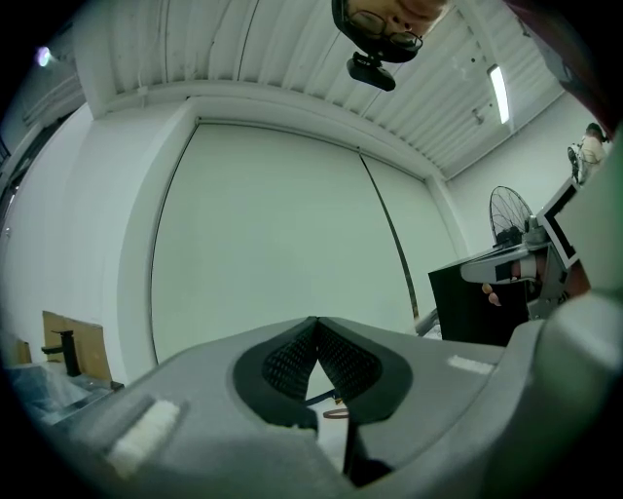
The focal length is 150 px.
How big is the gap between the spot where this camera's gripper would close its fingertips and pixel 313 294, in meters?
0.70

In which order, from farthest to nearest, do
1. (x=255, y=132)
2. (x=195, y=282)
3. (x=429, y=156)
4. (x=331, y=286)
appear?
(x=429, y=156) > (x=255, y=132) > (x=331, y=286) > (x=195, y=282)

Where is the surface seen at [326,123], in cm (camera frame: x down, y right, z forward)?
(-126.9, 14.2, 124.8)

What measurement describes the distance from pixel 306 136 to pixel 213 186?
3.455 ft

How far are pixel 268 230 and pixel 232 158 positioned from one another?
62.7cm

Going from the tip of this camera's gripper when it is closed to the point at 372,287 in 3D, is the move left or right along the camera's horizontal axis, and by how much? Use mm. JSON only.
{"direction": "right", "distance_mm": 405}

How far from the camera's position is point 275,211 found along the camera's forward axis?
862 mm

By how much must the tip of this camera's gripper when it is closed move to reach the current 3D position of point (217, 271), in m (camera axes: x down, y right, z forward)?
(0.068, -0.467, 0.521)

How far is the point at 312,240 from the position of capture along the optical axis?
89.6cm

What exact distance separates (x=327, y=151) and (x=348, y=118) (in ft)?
1.78

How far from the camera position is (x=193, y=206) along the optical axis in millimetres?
674

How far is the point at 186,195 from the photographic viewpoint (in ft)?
2.21

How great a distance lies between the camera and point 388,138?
5.256 ft

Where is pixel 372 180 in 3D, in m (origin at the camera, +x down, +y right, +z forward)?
(-0.706, 0.641, 1.441)

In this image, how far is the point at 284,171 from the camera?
1.00m

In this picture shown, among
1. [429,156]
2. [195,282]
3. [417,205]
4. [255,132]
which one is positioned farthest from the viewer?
[429,156]

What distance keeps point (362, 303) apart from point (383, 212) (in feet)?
2.87

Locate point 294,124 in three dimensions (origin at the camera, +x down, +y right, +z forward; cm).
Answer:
(-120.7, -18.1, 119.9)

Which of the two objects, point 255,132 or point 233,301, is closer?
point 233,301

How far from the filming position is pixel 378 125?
1541 millimetres

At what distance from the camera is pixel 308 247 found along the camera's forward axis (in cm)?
86.7

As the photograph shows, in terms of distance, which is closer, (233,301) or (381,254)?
(233,301)

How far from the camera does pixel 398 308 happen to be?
1.00m

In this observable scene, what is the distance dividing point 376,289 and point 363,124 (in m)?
1.81

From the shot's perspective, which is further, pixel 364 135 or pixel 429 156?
pixel 429 156

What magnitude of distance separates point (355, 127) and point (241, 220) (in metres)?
1.62

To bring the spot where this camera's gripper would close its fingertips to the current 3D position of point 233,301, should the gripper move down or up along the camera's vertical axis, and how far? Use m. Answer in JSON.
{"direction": "down", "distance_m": 0.207}
